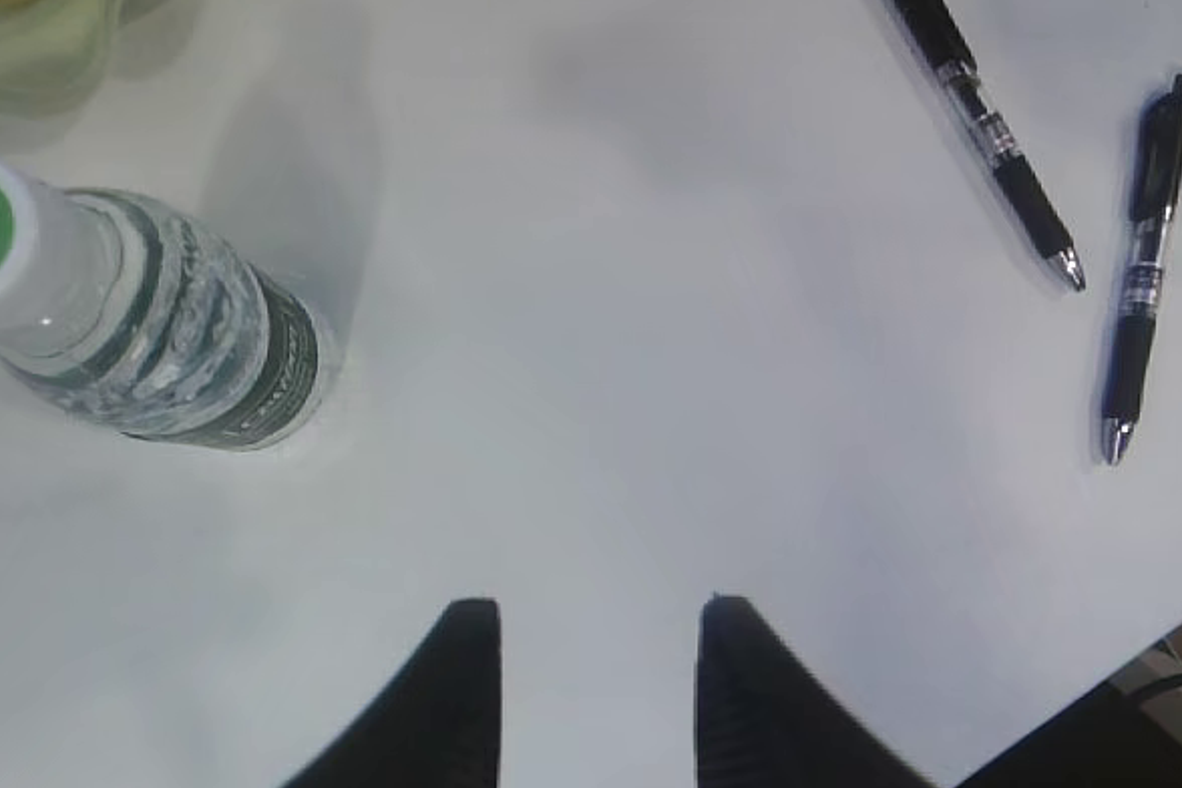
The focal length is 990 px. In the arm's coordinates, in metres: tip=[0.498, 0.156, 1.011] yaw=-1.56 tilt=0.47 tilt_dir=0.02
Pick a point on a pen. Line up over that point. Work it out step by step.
Pen: pixel (1166, 121)
Spot straight below the gripper: (590, 560)
Gap right in the picture ~ 0.210 m
Gap up in the picture ~ 0.164 m
Picture right, in the arm's axes = (cos(yaw), sin(yaw)) = (cos(-1.56), sin(-1.56)) = (0.011, -1.000)
Picture up, in the arm's axes = (-sin(yaw), cos(yaw)) = (1.000, 0.011)
Move = gap right * picture right + gap up * picture up = 0.210 * (0.011, -1.000) + 0.164 * (1.000, 0.011) = (0.166, -0.208) m
Goal = tip + move = (0.498, 0.156) + (0.166, -0.208) = (0.664, -0.052) m
Length of the move = sqrt(0.166**2 + (-0.208)**2) = 0.266 m
Lined up before the move (within 0.02 m)? 0.266 >= 0.02, so no
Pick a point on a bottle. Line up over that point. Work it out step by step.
Bottle: pixel (117, 306)
Spot straight below the gripper: (590, 560)
Gap right in the picture ~ -0.108 m
Gap up in the picture ~ 0.064 m
Picture right, in the arm's axes = (cos(yaw), sin(yaw)) = (cos(-1.56), sin(-1.56)) = (0.011, -1.000)
Picture up, in the arm's axes = (-sin(yaw), cos(yaw)) = (1.000, 0.011)
Move = gap right * picture right + gap up * picture up = -0.108 * (0.011, -1.000) + 0.064 * (1.000, 0.011) = (0.063, 0.109) m
Goal = tip + move = (0.498, 0.156) + (0.063, 0.109) = (0.561, 0.265) m
Length of the move = sqrt(0.063**2 + 0.109**2) = 0.126 m
Lined up before the move (within 0.02 m)? 0.126 >= 0.02, so no
